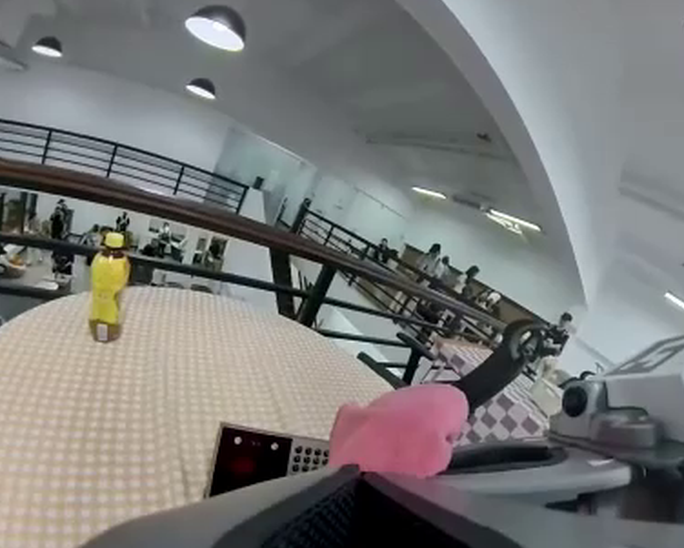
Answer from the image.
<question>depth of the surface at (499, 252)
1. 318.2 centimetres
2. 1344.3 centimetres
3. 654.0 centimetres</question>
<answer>3. 654.0 centimetres</answer>
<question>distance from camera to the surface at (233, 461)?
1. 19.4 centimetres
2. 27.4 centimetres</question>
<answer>2. 27.4 centimetres</answer>
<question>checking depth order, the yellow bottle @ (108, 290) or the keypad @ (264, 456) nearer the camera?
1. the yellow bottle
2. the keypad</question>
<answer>2. the keypad</answer>
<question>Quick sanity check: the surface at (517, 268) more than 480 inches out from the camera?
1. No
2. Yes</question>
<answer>1. No</answer>
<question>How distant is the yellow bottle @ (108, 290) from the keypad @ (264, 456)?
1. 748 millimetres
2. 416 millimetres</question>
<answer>2. 416 millimetres</answer>
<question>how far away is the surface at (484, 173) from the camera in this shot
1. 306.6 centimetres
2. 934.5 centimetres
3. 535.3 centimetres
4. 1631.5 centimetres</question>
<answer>3. 535.3 centimetres</answer>
